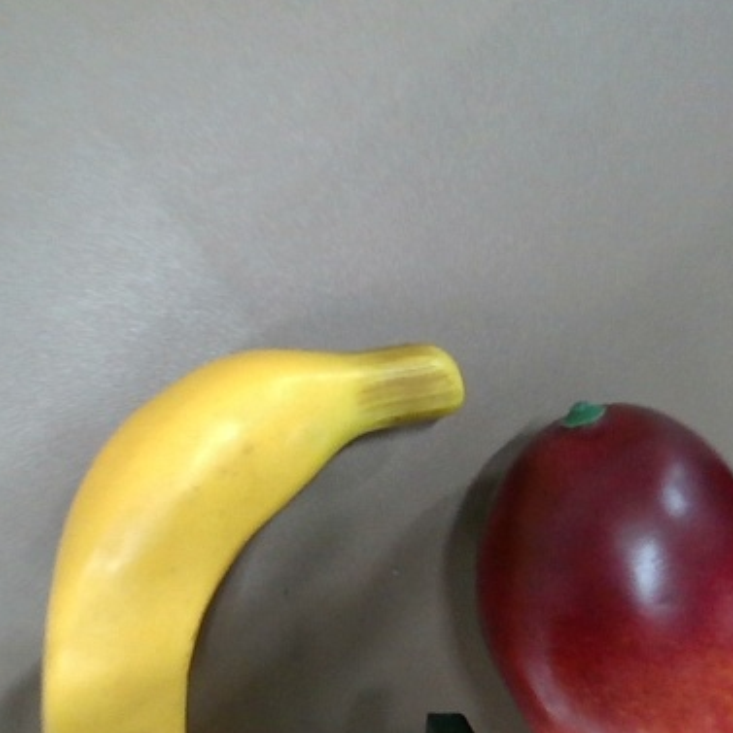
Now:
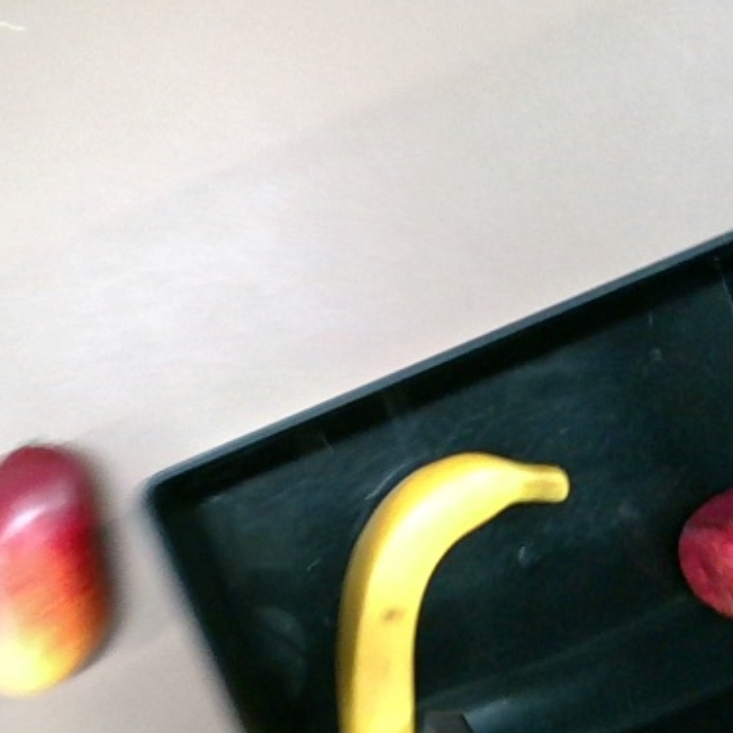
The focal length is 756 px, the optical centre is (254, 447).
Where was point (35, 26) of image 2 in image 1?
out of view
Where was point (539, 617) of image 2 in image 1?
out of view
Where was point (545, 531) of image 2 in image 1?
out of view
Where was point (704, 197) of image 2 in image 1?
out of view
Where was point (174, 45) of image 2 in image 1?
out of view
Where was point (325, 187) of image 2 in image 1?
out of view
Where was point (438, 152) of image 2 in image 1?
out of view
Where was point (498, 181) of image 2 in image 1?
out of view
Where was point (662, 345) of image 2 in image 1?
out of view
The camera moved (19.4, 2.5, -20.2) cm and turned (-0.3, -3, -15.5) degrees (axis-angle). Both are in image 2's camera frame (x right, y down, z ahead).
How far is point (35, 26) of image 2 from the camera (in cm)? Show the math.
In image 1: out of view, so can't triangulate
Depth by eye ~ 37.8 cm
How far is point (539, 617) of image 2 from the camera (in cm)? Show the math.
In image 1: out of view, so can't triangulate
Depth by eye ~ 39.8 cm
